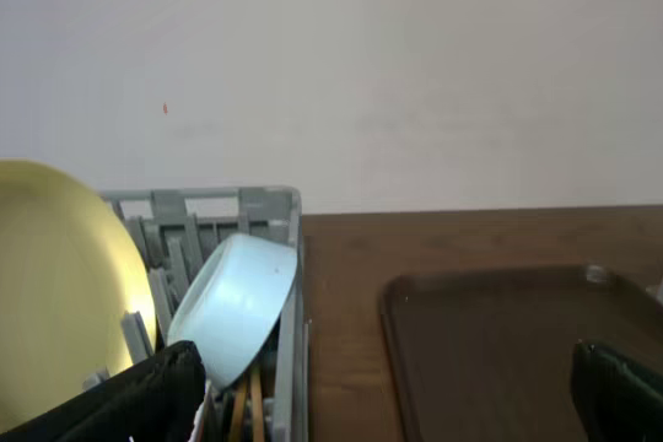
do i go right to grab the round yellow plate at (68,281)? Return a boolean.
false
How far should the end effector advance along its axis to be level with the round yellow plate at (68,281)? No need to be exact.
17cm
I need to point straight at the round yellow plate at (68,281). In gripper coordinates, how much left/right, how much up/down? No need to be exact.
23cm left; 10cm down
